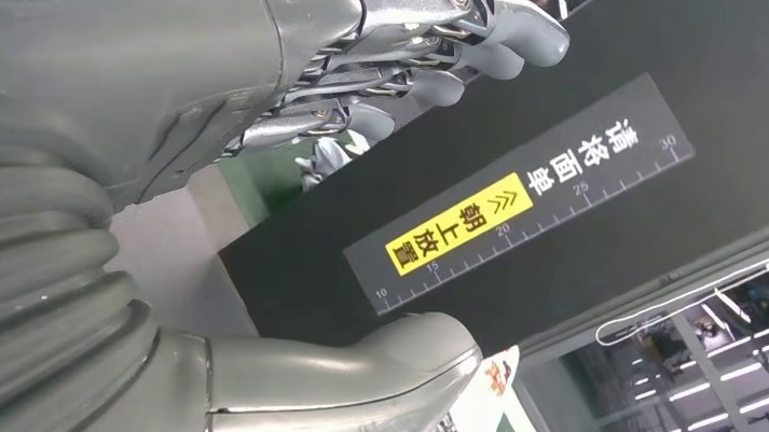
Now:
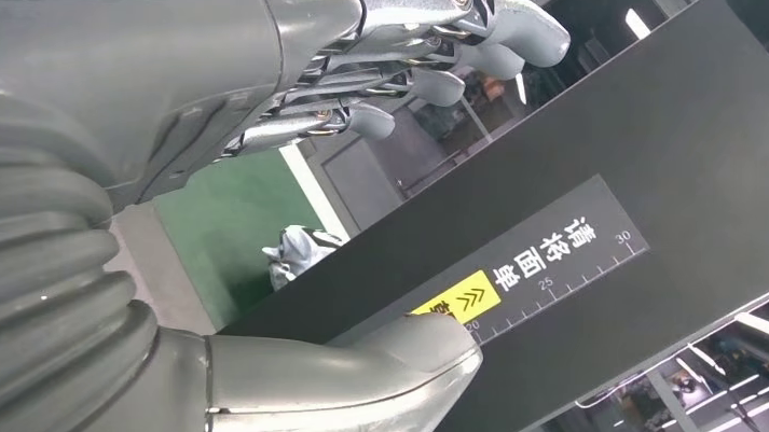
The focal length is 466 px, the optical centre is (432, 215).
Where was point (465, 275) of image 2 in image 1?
[497, 177]
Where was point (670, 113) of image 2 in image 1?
[734, 6]
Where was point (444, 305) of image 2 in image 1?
[475, 207]
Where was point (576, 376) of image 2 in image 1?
[604, 282]
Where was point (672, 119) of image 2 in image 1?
[736, 12]
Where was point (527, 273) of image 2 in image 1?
[563, 177]
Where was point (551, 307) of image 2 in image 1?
[584, 213]
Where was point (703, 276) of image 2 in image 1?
[750, 185]
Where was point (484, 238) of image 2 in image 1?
[519, 140]
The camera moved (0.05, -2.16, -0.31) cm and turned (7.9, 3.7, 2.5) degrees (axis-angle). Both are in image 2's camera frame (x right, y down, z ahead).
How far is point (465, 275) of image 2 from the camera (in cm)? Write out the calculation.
Same point in image 1: (497, 177)
Lens distortion: small
With the camera's turn undone = (497, 177) rotated by (-7.9, -3.7, -2.5) degrees = (466, 239)
Shift in y = 239 - 275 = -36 px
Pixels from centre = 239 - 215 = 24 px
Depth = (focal length × move down - pixels from centre × move ahead) / shift = (466 × (-2.16) - 24 × (-0.31)) / (-36) = (-1006.56 - (-7.44)) / (-36) = -999.12 / (-36) = 27.8 cm
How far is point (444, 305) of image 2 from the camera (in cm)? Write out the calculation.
Same point in image 1: (475, 207)
Lens distortion: small
With the camera's turn undone = (475, 207) rotated by (-7.9, -3.7, -2.5) degrees = (446, 270)
Shift in y = 270 - 305 = -35 px
Pixels from centre = 270 - 215 = 55 px
Depth = (focal length × move down - pixels from centre × move ahead) / shift = (466 × (-2.16) - 55 × (-0.31)) / (-35) = (-1006.56 - (-17.05)) / (-35) = -989.51 / (-35) = 28.3 cm
